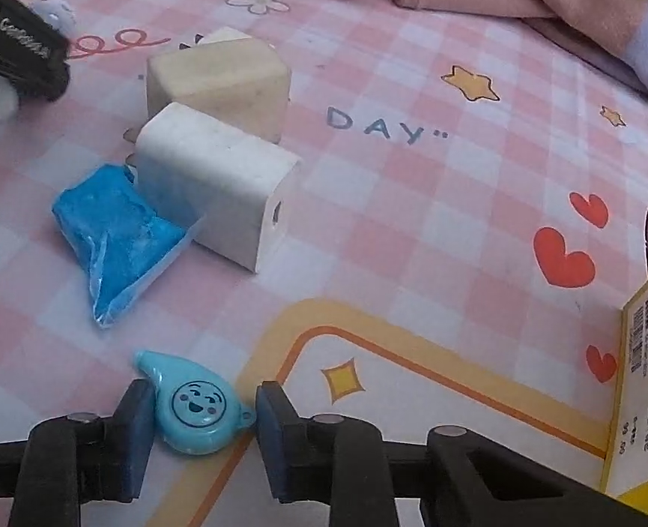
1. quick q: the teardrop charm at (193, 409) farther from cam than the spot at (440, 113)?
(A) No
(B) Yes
(A)
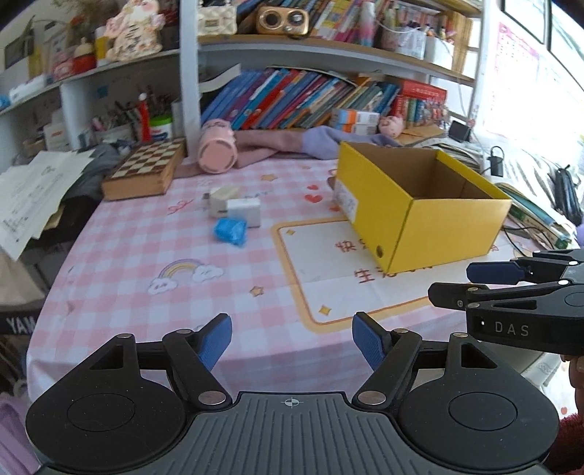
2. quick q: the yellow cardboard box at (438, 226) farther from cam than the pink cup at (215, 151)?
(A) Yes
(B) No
(B)
